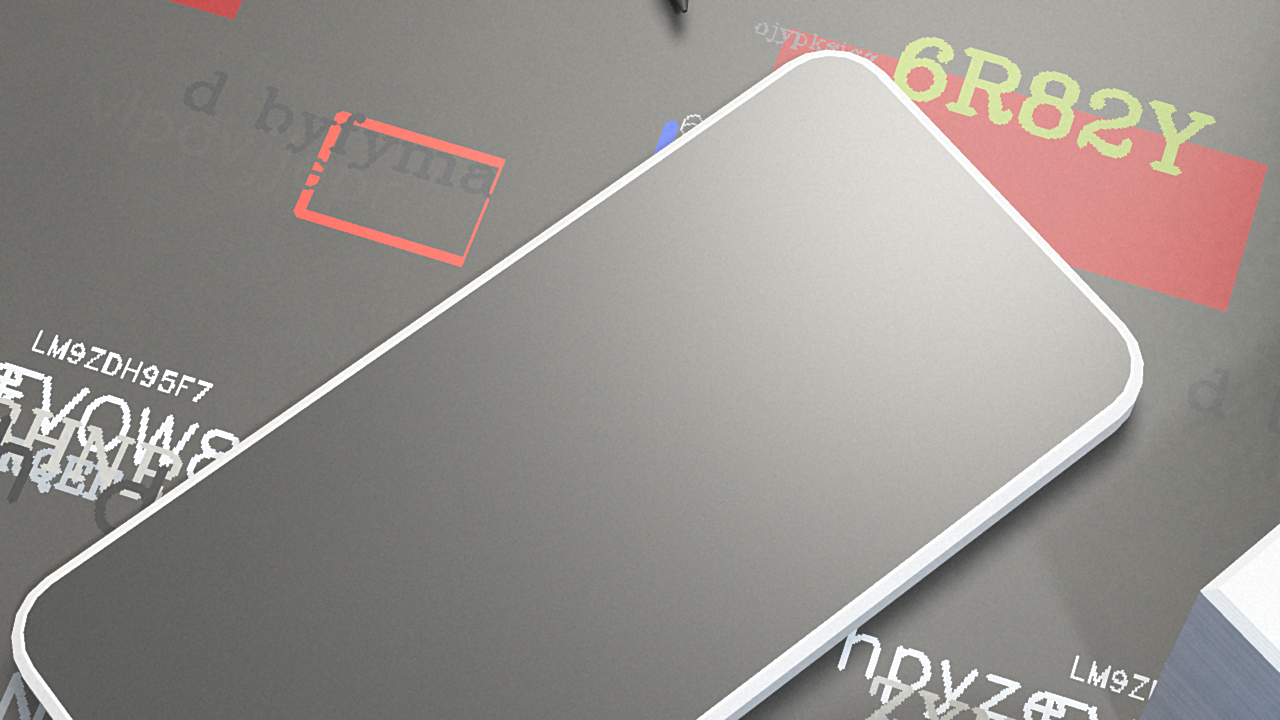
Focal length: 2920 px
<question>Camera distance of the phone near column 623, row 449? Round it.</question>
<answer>0.42 m</answer>
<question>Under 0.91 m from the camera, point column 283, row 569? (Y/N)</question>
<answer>Y</answer>
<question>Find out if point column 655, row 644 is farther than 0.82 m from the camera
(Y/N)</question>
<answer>N</answer>
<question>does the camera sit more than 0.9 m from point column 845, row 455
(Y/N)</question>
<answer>N</answer>
